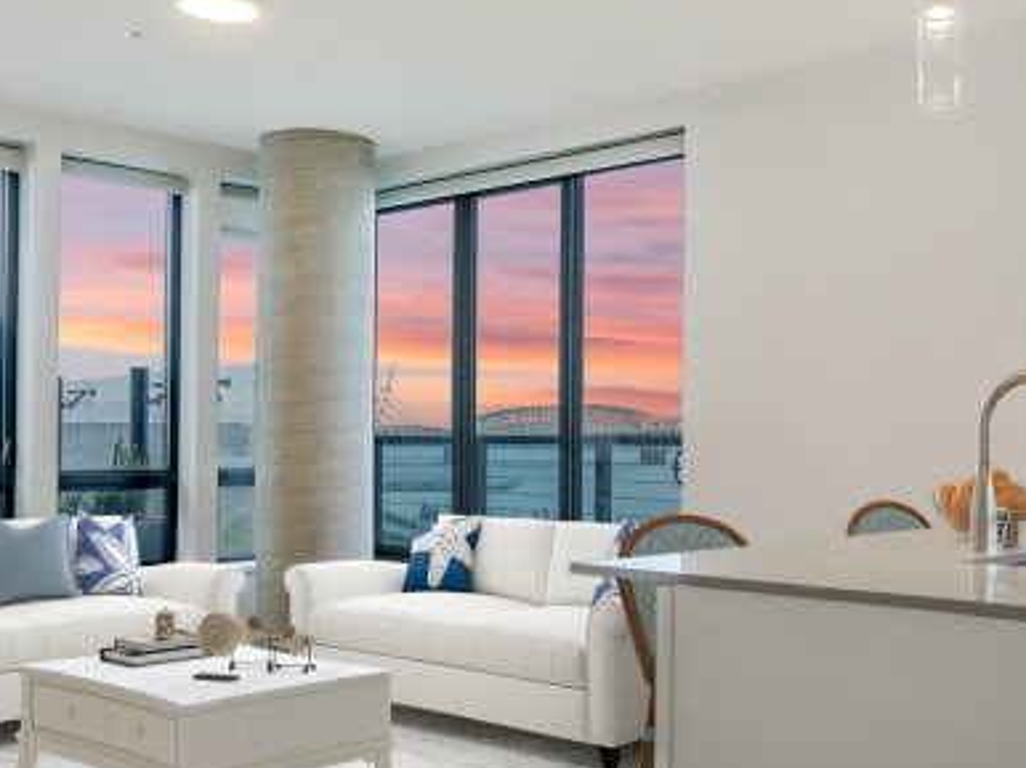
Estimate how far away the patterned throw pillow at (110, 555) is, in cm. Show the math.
Edge pixels: (105, 515), (105, 595)
Physical size ≈ 31.1 cm
Apparent size = 595 - 515 = 80 px
Focal length ≈ 1390 px
Distance = focal length × physical size / apparent size = 1390 × 31.1 / 80 = 540.4 cm
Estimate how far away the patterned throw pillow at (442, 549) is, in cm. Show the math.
Edge pixels: (407, 554), (476, 554)
Physical size ≈ 27.3 cm
Apparent size = 476 - 407 = 69 px
Distance = focal length × physical size / apparent size = 1390 × 27.3 / 69 = 550.0 cm
